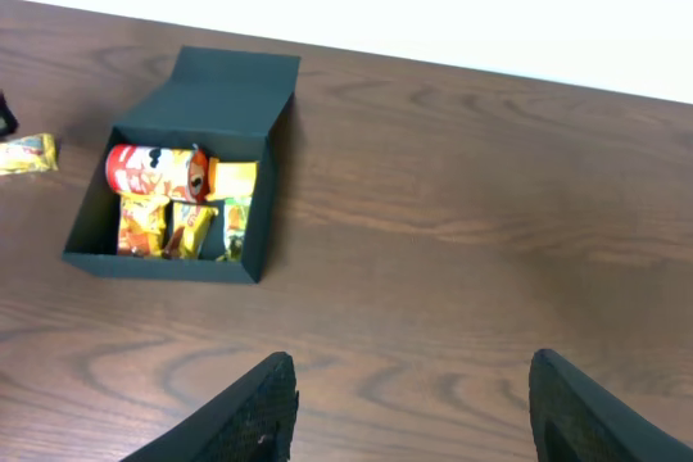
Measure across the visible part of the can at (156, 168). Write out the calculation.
Real size ≈ 6.1 cm
Opposite edges: (156, 196), (157, 148)
Size in the image = sqrt((157 - 156)^2 + (196 - 148)^2) = 48 px
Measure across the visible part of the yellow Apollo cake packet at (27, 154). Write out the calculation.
Real size ≈ 4.5 cm
Opposite edges: (26, 137), (29, 171)
Size in the image = sqrt((29 - 26)^2 + (171 - 137)^2) = 34 px
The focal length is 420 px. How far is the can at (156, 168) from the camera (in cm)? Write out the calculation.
Depth = focal length * real size / size in the image = 420 * 6.1 / 48 = 53.4 cm
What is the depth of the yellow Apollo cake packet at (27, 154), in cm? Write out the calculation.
Depth = focal length * real size / size in the image = 420 * 4.5 / 34 = 55.6 cm
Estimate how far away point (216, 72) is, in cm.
68.8
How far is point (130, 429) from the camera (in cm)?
45.6
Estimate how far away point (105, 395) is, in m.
0.467
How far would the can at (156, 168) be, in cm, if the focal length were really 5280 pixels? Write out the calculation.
Depth = focal length * real size / size in the image = 5280 * 6.1 / 48 = 671.0 cm
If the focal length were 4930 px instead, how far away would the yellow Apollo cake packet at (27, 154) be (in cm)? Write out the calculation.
Depth = focal length * real size / size in the image = 4930 * 4.5 / 34 = 652.5 cm
